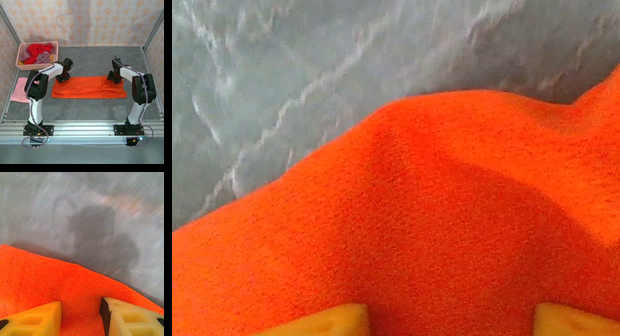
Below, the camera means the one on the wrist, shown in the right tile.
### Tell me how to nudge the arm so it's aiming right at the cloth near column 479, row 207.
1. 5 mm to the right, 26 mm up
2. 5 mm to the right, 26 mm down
1

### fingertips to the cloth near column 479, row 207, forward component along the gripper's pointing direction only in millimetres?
5 mm.

